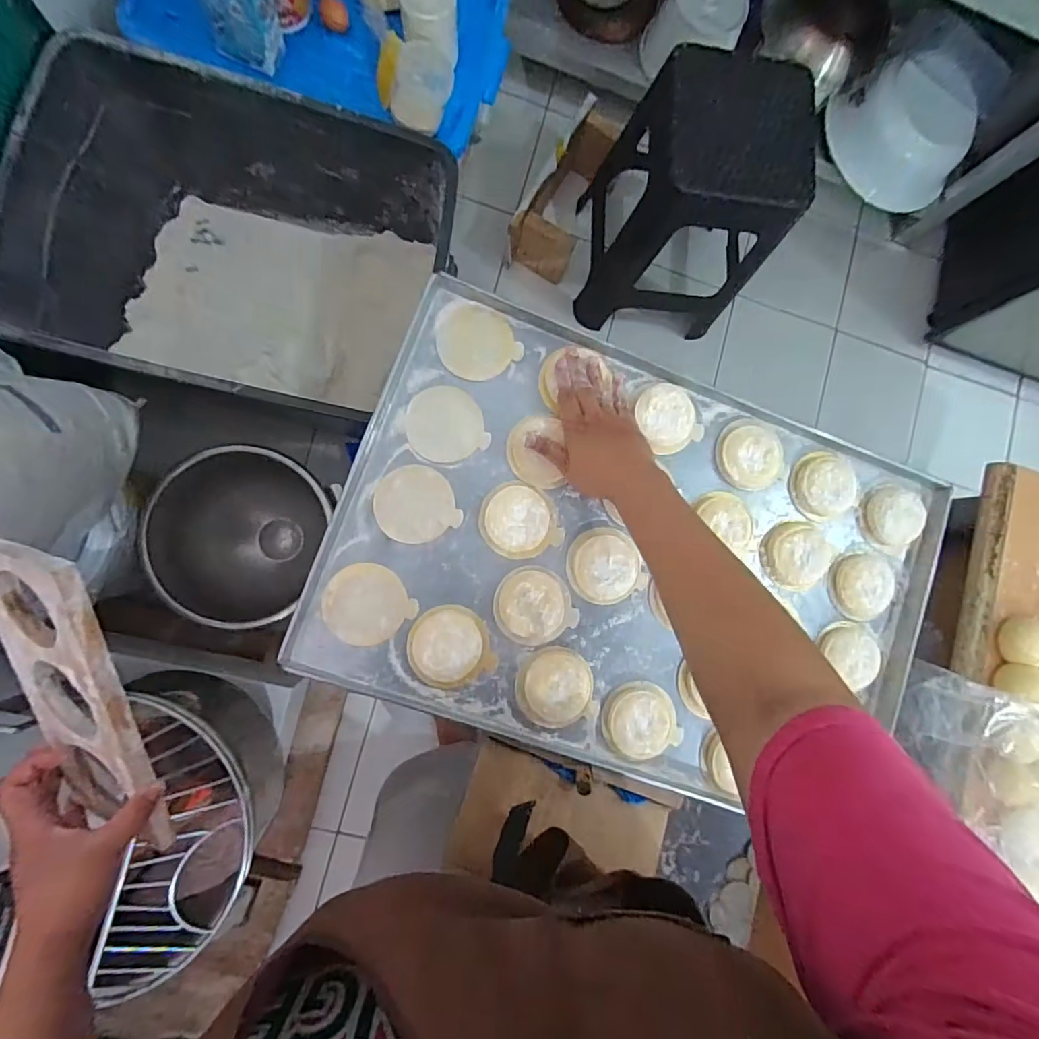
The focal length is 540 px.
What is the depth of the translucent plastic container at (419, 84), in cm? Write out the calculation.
Edge pixels: (416, 41), (416, 132)
True span ≈ 15.2 cm
Span in pixels = 132 - 41 = 91 px
Depth = focal length * true span / span in pixels = 540 * 15.2 / 91 = 90.2 cm
